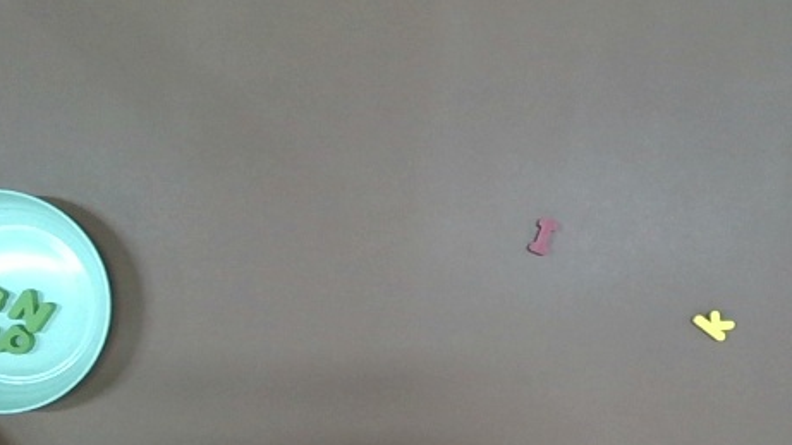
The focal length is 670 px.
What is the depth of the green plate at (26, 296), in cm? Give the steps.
Actual size ≈ 19.1 cm
Edges: (25, 195), (25, 409)
Apparent size = 409 - 195 = 214 px
Distance from the camera = focal length · actual size / apparent size = 670 · 19.1 / 214 = 59.8 cm
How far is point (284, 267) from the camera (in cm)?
60.9
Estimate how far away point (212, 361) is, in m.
0.61
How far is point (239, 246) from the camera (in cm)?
60.8
